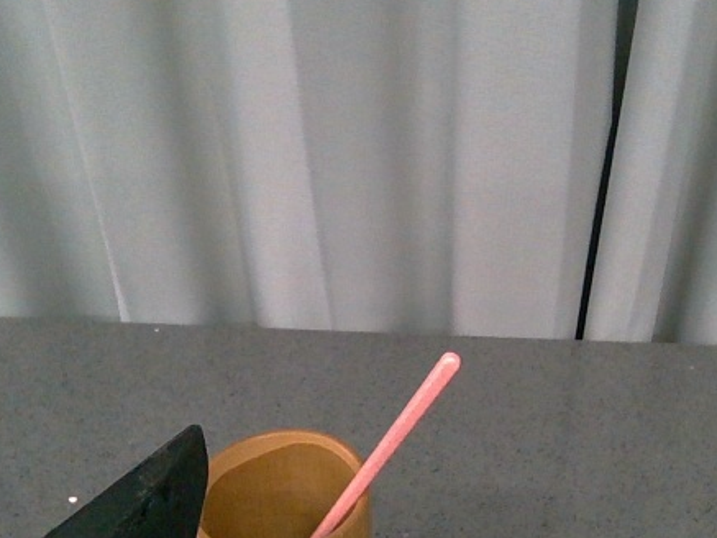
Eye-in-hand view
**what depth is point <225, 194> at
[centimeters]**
Approx. 64.7 cm.

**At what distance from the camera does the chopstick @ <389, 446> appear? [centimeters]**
Approx. 26.9 cm.

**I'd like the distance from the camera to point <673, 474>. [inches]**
Approx. 18.1 in.

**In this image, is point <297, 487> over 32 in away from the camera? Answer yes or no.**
No.

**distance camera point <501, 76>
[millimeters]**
Approx. 517 mm.

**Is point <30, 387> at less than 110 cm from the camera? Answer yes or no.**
Yes.

